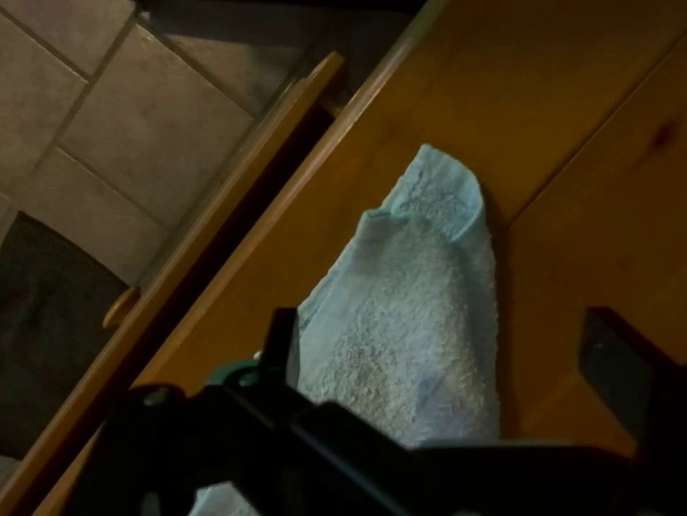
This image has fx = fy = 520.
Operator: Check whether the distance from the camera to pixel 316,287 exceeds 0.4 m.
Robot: no
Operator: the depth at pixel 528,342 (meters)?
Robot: Maybe 0.251 m.
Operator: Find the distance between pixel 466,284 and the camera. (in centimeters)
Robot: It's roughly 24.2 cm from the lens.
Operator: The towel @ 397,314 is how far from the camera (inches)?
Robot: Looks like 9.7 in.
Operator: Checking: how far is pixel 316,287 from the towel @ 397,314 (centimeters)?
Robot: Straight line: 4.0 cm.
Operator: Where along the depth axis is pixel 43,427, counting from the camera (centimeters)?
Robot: 133.1 cm or so.
